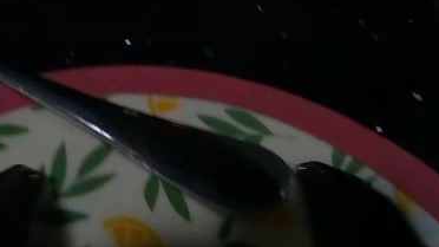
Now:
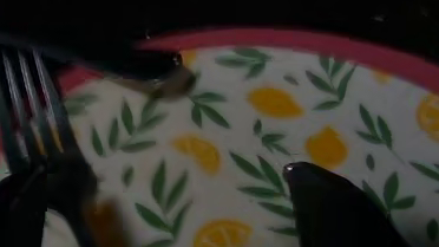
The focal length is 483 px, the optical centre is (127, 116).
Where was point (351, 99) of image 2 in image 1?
hidden
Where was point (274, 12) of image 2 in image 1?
[296, 54]
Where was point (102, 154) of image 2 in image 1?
hidden
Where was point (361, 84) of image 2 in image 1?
hidden
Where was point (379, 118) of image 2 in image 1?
out of view
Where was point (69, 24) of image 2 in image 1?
out of view
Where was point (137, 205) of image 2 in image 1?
out of view
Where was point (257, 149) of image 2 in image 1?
out of view
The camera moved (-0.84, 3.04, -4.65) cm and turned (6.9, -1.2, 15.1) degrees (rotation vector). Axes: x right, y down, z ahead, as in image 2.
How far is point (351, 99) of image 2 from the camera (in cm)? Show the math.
In image 1: hidden, so can't triangulate
Estimated depth ≈ 16.4 cm
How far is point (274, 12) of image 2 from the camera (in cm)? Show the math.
In image 1: (296, 54)
Lens distortion: small
Corrected for the turn = (296, 54) rotated by (-6.9, 1.2, -15.1) degrees = (291, 69)
Disparity in y = 69 - 12 = 57 px
Pixels from centre = 69 - 116 = -47 px
Depth = (focal length * move down - pixels from centre * move ahead) / disparity = (483 * 3.04 - (-47) * (-4.65)) / 57 = (1468.32 - 218.55) / 57 = 1249.77 / 57 = 21.9 cm
